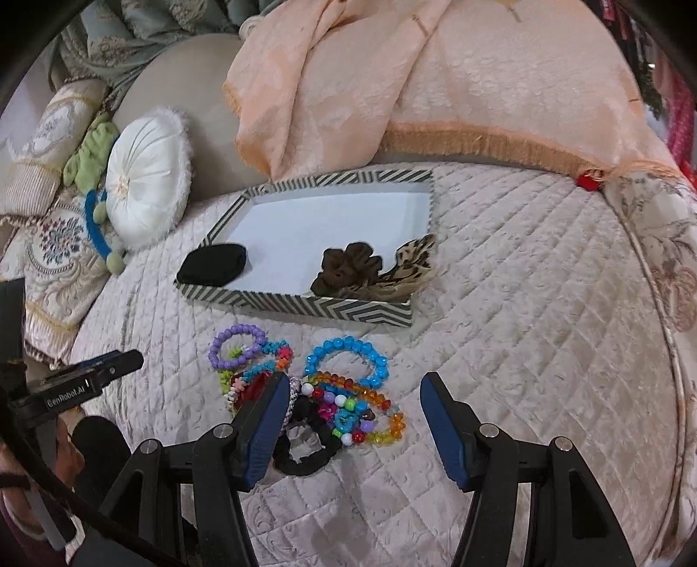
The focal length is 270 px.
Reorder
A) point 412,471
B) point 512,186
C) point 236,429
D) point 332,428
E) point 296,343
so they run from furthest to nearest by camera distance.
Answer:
point 512,186 > point 296,343 > point 332,428 > point 412,471 > point 236,429

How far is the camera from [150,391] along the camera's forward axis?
0.855 feet

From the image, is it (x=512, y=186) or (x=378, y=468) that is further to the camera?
(x=512, y=186)

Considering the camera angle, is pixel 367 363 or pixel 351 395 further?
pixel 367 363

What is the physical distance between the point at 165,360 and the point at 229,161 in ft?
1.645

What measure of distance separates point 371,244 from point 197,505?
29.6 centimetres

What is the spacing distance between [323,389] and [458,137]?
413mm

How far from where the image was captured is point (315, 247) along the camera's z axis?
329 mm

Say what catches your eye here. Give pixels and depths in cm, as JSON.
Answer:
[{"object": "brown scrunchie", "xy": [349, 266], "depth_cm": 22.9}, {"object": "leopard-print bow", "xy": [412, 262], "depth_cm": 21.6}, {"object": "black pouch", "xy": [214, 264], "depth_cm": 32.0}]

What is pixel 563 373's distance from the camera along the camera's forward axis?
0.165 m

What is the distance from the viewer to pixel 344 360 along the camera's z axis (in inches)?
9.05

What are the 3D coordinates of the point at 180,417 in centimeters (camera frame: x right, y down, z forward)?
(-18.4, 11.6, 23.0)

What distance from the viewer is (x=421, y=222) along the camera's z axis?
0.308 meters

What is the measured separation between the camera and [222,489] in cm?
5.1

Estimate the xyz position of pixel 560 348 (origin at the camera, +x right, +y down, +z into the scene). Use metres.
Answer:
(0.180, 0.033, 0.177)

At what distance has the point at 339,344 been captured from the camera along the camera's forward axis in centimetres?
23.3

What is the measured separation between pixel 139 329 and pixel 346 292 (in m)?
0.377

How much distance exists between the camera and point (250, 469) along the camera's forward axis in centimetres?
6.4
